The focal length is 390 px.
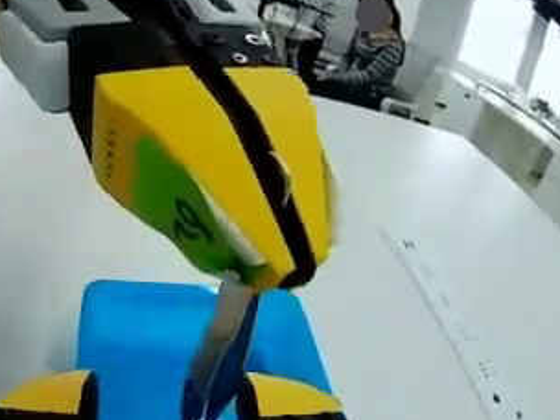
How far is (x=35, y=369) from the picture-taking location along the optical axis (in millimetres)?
176

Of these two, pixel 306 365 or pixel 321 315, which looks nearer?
pixel 306 365

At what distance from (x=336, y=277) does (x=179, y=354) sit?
0.165 meters

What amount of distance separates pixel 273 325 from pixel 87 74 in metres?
0.191

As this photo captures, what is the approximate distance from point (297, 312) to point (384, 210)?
28.8cm

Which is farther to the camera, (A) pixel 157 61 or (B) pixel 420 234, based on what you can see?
(B) pixel 420 234

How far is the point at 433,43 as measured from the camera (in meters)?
3.808

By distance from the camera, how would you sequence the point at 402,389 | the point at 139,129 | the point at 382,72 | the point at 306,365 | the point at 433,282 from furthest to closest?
the point at 382,72 → the point at 433,282 → the point at 402,389 → the point at 306,365 → the point at 139,129

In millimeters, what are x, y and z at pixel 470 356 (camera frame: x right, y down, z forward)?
(184, 130, 311)

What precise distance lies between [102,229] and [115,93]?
0.255 meters

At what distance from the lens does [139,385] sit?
0.194 metres

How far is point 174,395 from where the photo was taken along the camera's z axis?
198 mm

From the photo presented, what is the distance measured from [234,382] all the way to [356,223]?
34.5 centimetres

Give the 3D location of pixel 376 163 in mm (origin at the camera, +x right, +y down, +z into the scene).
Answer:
(155, -72, 602)

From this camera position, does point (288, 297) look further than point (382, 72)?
No

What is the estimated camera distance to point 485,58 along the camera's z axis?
454.2 cm

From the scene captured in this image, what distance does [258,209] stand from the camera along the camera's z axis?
0.066 metres

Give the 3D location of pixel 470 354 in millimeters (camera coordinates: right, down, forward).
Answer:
(184, 128, 312)

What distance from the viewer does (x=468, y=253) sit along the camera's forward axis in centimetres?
46.4

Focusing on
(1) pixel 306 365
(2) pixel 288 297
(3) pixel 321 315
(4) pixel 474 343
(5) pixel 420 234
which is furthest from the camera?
(5) pixel 420 234

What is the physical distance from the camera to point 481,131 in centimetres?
273.1

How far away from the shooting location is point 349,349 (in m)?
0.277

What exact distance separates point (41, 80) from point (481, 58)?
5.667 meters
